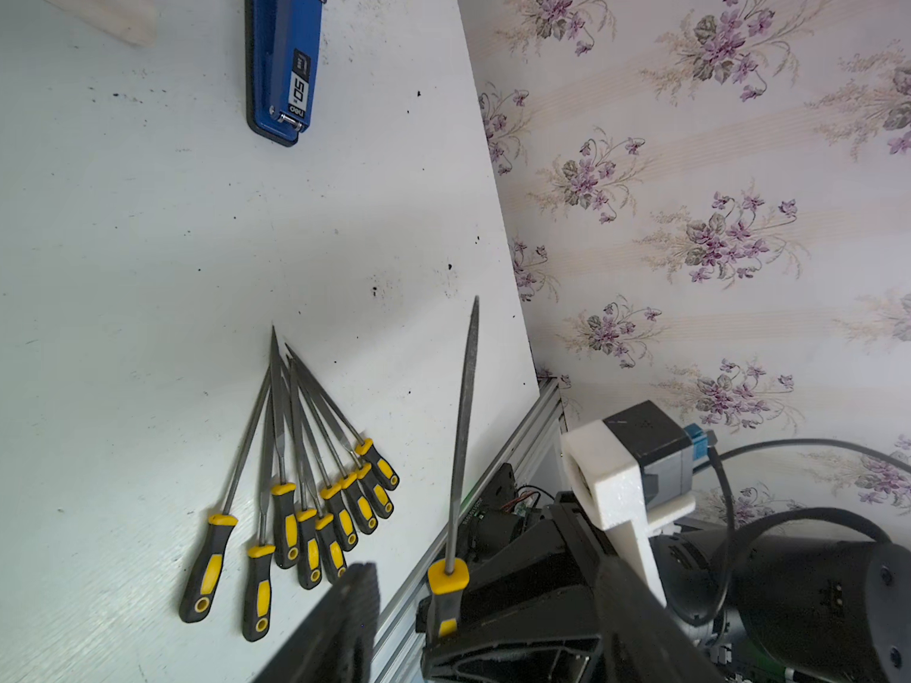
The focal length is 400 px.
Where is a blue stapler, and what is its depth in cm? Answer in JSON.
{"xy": [282, 23], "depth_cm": 28.4}
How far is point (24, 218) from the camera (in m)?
0.206
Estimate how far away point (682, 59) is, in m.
0.498
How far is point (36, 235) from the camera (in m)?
0.210
